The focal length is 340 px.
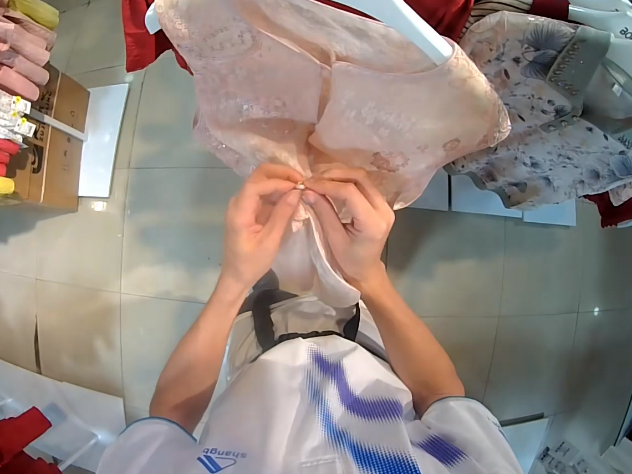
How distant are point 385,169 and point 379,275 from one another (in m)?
0.120

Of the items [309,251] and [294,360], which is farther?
[294,360]

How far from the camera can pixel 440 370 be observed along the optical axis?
39.0cm

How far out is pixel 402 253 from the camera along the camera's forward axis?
151.1 centimetres

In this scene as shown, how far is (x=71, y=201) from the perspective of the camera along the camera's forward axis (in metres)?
1.356

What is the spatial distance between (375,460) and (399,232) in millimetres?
1342

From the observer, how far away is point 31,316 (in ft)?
4.574

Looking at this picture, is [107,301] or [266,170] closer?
[266,170]

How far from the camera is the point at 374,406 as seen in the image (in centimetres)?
32.7

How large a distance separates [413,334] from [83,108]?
185.0 cm

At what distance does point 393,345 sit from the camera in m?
0.397

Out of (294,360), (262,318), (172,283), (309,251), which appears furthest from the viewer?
(172,283)

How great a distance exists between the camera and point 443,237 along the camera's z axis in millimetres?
1519

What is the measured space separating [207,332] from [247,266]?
0.314ft

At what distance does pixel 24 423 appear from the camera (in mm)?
707

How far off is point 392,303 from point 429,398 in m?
0.149

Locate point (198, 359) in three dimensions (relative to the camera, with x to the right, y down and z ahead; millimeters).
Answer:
(-133, 143, 359)

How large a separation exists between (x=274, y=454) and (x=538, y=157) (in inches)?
26.23

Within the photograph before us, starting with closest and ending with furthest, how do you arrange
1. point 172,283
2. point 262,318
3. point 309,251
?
point 309,251 < point 262,318 < point 172,283

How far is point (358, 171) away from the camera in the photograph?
1.044ft

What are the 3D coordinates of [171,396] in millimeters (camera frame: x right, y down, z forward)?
(-169, 194, 352)

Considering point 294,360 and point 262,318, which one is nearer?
point 294,360

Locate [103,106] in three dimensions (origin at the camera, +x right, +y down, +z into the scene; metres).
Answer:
(-1.103, -0.706, 1.453)
